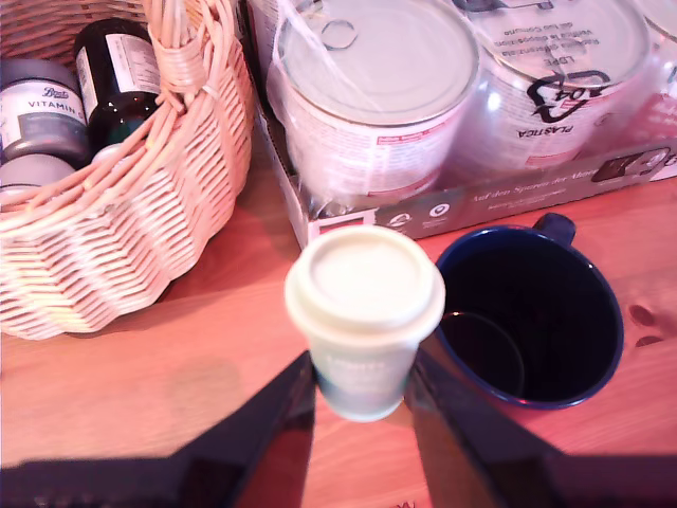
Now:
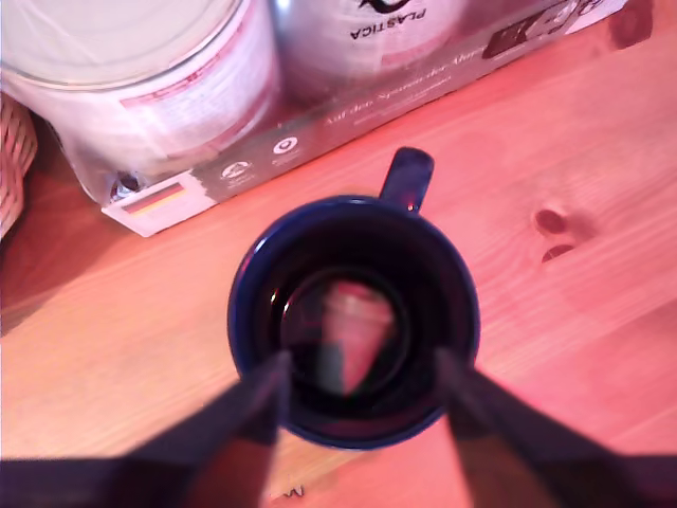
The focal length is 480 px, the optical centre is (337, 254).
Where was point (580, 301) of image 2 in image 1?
[669, 385]
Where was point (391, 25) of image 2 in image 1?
[547, 133]
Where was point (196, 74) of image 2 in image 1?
[428, 131]
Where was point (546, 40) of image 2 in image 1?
[636, 181]
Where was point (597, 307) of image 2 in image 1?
out of view
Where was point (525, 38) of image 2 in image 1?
[623, 173]
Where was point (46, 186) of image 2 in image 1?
[237, 215]
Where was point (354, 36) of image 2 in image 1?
[521, 134]
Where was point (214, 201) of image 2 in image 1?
hidden
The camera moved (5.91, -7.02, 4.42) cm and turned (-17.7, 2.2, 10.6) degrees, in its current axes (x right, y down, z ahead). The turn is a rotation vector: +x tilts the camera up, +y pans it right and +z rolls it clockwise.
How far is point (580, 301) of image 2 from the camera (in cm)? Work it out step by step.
Same point in image 1: (669, 385)
Lens distortion: small
With the camera's turn undone = (669, 385) rotated by (17.7, -2.2, -10.6) degrees = (642, 175)
Disparity in y = 175 − 301 = -126 px
Pixels from centre = 175 − 254 = -79 px
Depth = (focal length × move down − pixels from centre × move ahead) ÷ disparity = (480 × (-7.02) − (-79) × 4.42) ÷ (-126) = (-3369.6 − (-349.18)) ÷ (-126) = -3020.42 ÷ (-126) = 24.0 cm
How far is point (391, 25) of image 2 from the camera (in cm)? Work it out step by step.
Same point in image 1: (547, 133)
Lens distortion: small
With the camera's turn undone = (547, 133) rotated by (17.7, -2.2, -10.6) degrees = (512, -83)
Disparity in x = 512 − 391 = 121 px
Pixels from centre = 512 − 337 = 175 px
Depth = (focal length × move right − pixels from centre × move ahead) ÷ disparity = (480 × 5.91 − 175 × 4.42) ÷ 121 = (2836.8 − 773.5) ÷ 121 = 2063.3 ÷ 121 = 17.1 cm
